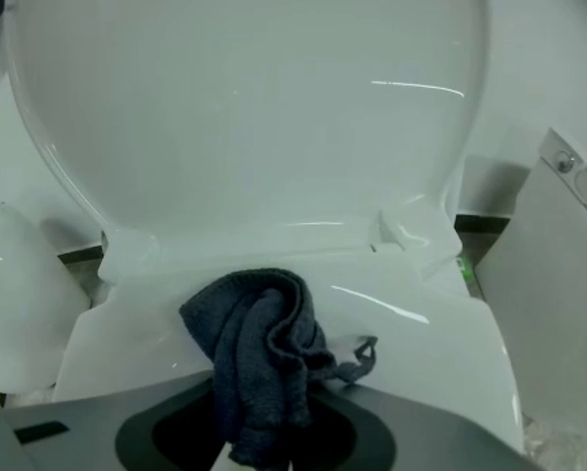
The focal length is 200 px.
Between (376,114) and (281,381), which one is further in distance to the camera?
(376,114)

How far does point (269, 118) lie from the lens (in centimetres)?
12.4

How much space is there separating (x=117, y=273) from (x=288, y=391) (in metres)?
0.17

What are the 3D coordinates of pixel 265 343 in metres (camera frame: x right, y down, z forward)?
(-0.012, 0.049, 0.080)

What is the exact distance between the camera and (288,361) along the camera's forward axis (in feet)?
0.25

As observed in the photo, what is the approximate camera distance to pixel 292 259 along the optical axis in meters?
0.14

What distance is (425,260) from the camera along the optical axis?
13.6 centimetres

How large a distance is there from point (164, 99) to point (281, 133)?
81mm

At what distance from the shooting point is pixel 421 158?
138mm

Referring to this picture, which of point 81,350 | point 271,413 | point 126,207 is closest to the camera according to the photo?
point 271,413

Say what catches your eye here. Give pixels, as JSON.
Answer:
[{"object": "toilet seat", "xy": [435, 331]}]

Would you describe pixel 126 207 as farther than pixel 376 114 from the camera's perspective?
Yes

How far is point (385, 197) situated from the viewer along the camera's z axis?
0.16 m

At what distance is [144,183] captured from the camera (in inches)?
5.17

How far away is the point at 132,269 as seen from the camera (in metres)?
0.14

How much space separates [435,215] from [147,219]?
0.24m

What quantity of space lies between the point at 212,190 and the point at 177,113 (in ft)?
0.20

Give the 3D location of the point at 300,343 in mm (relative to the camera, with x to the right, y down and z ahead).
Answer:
(5, 50, 85)
